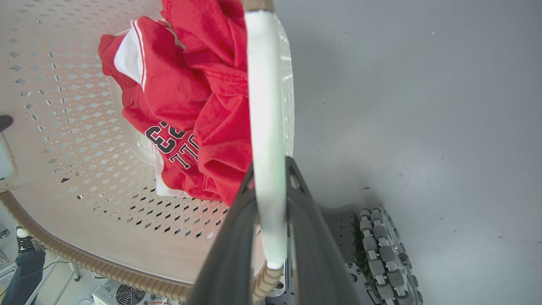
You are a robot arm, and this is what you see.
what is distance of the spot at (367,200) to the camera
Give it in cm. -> 49.3 cm
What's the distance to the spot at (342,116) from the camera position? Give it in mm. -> 445 mm
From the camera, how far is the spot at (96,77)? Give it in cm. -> 27.8 cm
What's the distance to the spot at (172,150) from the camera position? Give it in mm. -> 223 mm
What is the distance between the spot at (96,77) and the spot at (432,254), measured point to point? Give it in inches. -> 29.5 in
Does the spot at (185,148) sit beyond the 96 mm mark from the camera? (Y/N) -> Y
